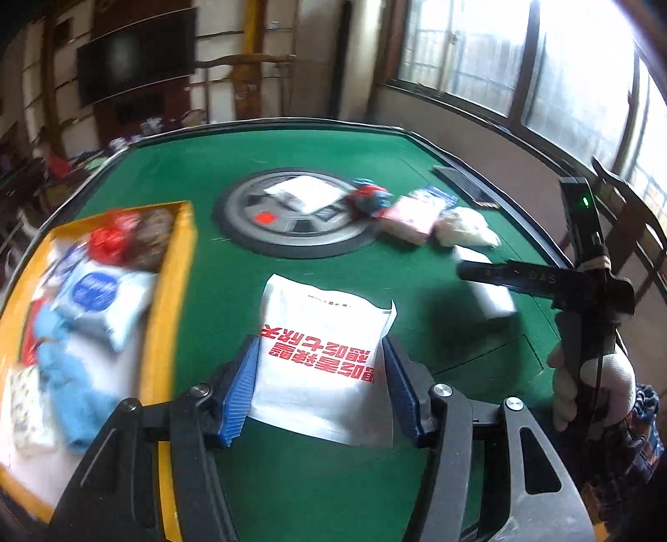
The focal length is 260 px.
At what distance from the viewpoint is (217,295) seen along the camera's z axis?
21.2 cm

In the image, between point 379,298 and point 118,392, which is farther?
point 379,298

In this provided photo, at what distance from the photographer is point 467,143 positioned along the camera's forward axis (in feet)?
3.872

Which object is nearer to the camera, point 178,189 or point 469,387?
point 469,387

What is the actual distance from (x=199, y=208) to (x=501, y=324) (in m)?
0.390

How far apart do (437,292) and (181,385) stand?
24.6 centimetres

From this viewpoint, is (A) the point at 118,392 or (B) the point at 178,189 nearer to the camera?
(A) the point at 118,392

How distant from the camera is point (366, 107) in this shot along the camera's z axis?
1.873 metres

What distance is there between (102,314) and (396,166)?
0.536m

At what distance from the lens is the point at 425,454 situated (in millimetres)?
138

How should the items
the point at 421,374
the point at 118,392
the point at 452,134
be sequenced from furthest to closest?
the point at 452,134 > the point at 118,392 > the point at 421,374

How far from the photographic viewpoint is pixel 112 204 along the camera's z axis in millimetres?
297

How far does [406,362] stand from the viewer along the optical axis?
0.311 feet

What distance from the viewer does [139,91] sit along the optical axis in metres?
1.378

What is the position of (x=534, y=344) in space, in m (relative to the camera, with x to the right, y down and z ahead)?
(0.224, 0.079, 0.214)

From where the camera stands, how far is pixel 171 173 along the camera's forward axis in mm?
376

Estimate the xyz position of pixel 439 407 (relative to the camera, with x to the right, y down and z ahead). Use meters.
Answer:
(0.035, 0.044, 0.070)

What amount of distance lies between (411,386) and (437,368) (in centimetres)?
12.9

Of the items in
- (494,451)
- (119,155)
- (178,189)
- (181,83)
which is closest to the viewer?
(494,451)

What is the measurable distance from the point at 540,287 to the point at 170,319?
27.3cm

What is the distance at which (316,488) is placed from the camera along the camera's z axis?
0.116 metres

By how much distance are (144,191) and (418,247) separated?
425mm

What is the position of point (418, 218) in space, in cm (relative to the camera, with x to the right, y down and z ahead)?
(10.5, -6.5, 30.3)
